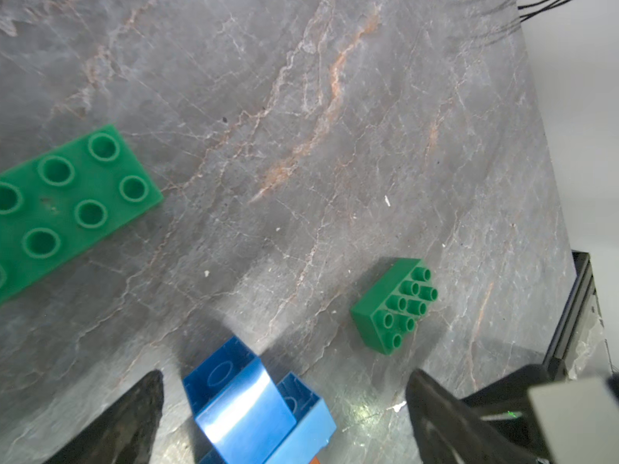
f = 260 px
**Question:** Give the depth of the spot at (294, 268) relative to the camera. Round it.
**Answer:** ~16 cm

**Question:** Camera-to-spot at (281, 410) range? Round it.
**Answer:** ~12 cm

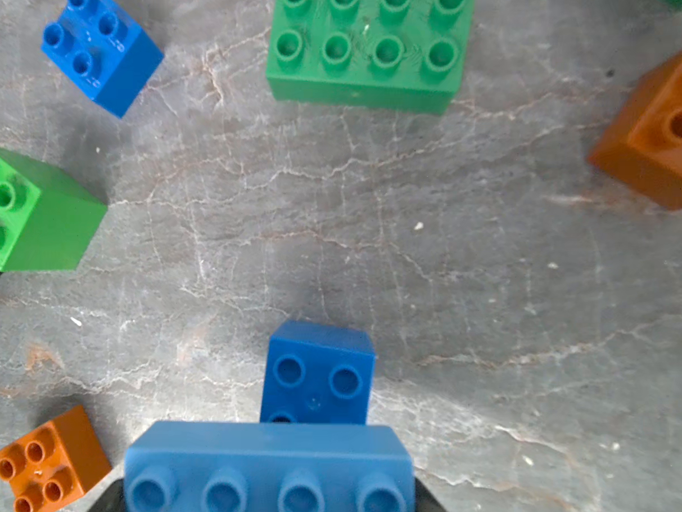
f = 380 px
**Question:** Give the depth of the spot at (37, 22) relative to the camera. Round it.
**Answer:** ~15 cm

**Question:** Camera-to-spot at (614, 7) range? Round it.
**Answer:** ~15 cm

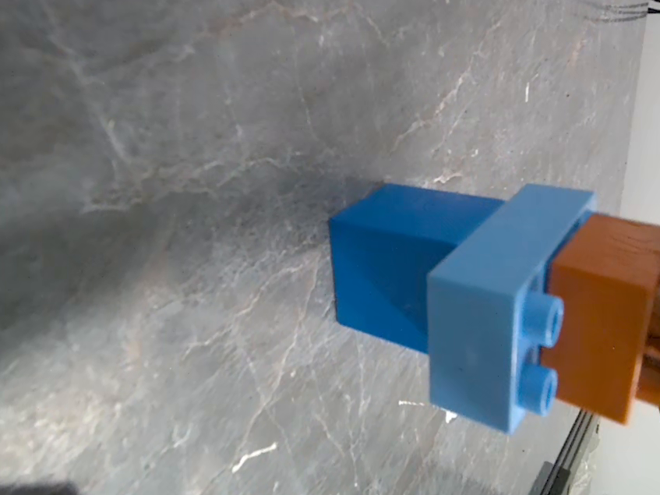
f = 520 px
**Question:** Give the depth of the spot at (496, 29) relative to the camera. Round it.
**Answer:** ~21 cm

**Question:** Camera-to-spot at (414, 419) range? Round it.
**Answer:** ~21 cm

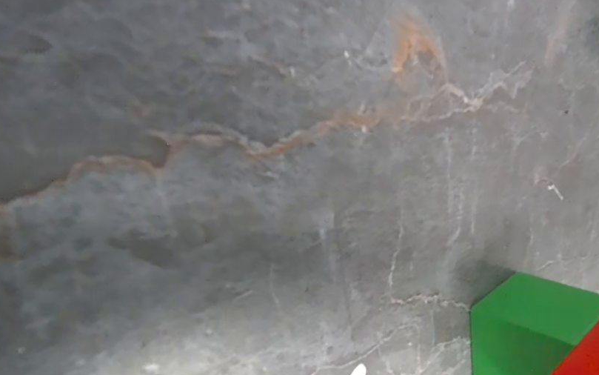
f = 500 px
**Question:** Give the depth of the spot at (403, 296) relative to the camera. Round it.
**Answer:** ~14 cm

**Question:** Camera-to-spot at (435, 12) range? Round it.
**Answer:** ~13 cm

